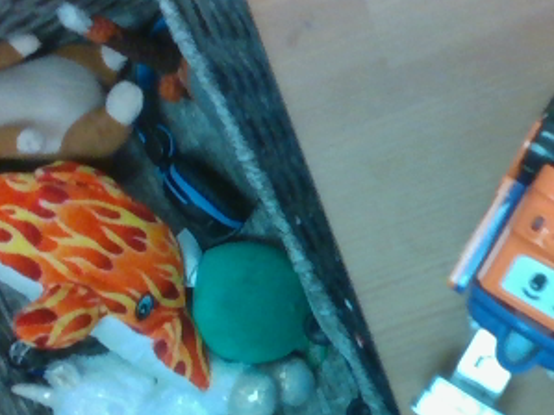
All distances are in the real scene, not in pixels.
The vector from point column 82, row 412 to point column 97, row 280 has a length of 14 cm.
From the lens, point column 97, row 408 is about 85 cm away.
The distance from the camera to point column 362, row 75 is 37 cm.
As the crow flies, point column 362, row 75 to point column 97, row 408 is 54 cm.
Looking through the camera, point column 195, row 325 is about 81 cm away.
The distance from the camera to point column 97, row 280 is 77 cm.
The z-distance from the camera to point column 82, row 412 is 85 cm.
